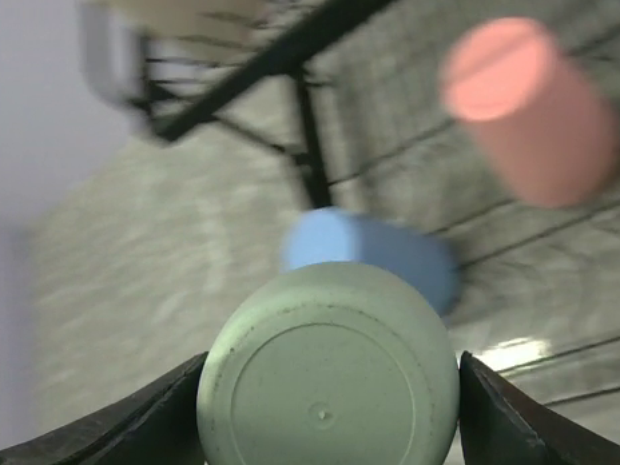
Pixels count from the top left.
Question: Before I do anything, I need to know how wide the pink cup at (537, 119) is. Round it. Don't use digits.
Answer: Seven centimetres

